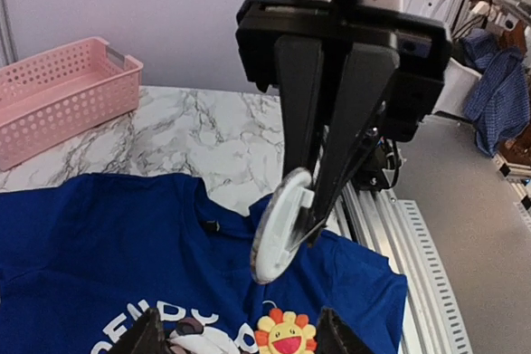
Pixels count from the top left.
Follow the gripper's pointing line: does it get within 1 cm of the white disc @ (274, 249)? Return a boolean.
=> false
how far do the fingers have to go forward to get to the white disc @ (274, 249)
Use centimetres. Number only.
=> 1.5
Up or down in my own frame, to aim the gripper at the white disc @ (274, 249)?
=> up
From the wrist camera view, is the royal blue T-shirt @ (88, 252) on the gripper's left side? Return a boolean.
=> true
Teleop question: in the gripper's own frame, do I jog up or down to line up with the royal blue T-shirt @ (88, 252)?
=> down
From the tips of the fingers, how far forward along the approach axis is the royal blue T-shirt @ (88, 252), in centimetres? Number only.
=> 18.4
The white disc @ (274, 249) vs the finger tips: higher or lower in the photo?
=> higher
